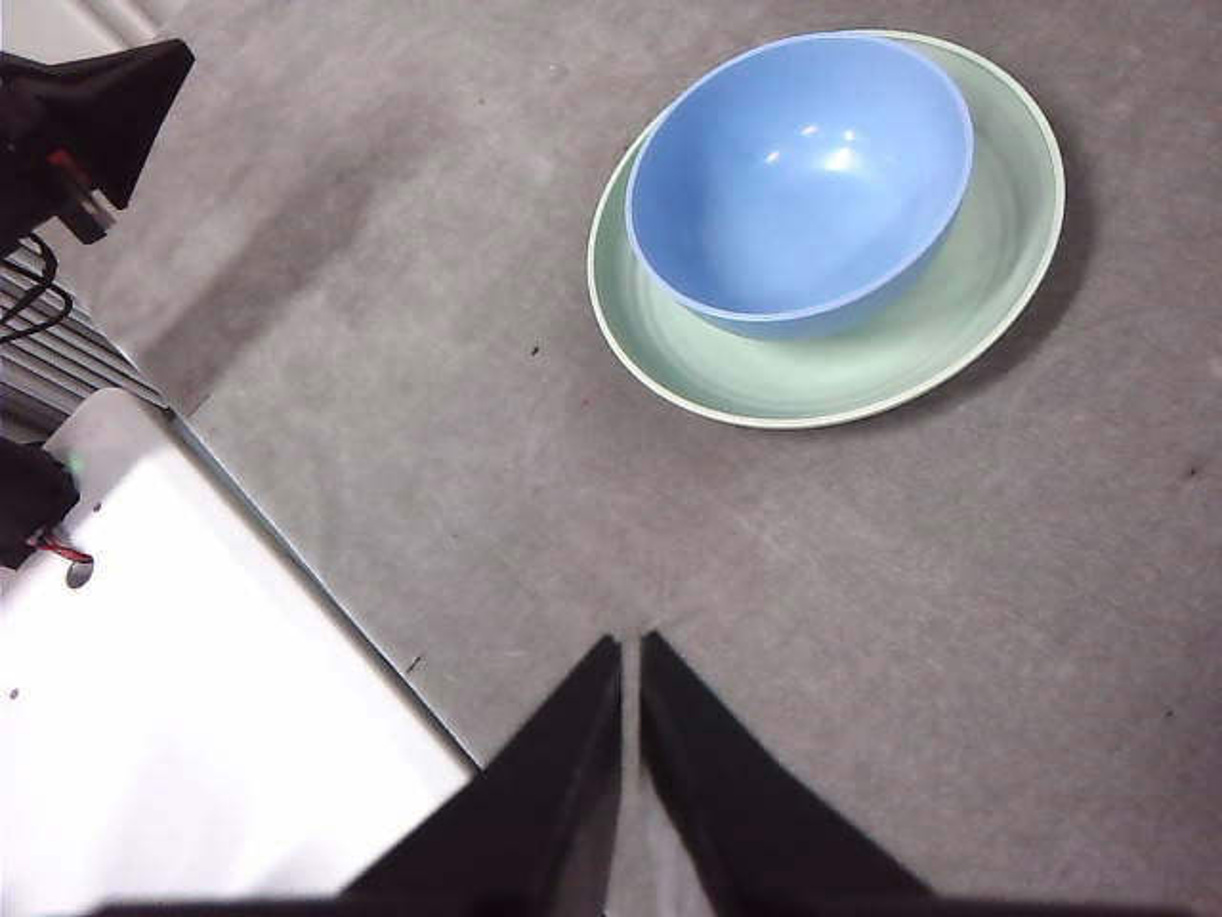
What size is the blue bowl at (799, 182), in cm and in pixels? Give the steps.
Actual size ~ 13.5 cm
Edge pixels: (706, 320), (892, 42)
Size in the image = sqrt((892 - 706)**2 + (320 - 42)**2) = 334 px
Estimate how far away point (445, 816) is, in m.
0.077
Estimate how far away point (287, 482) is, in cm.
44.8
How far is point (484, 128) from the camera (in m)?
0.500
